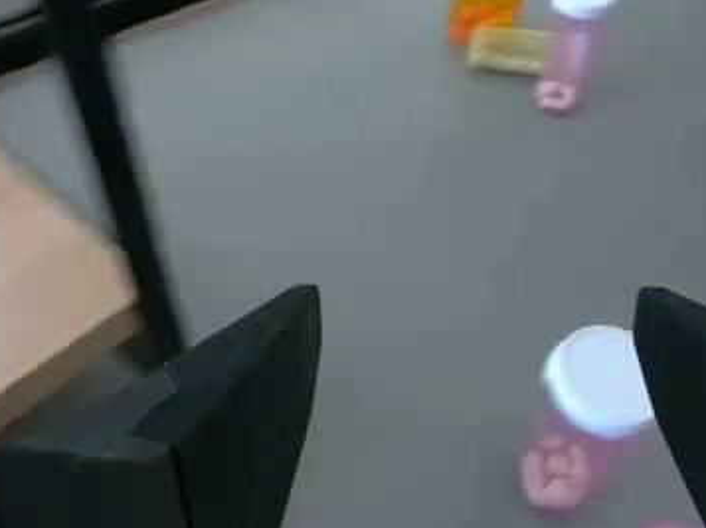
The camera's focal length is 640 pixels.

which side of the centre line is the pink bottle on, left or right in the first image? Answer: Right
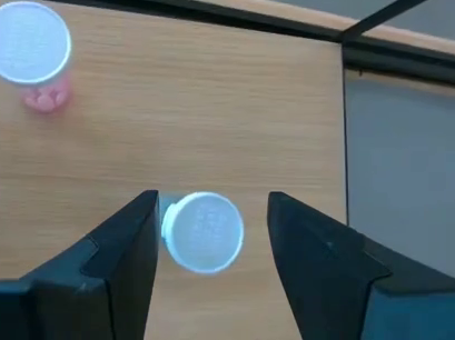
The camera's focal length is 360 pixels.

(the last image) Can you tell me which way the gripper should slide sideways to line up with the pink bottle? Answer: Left
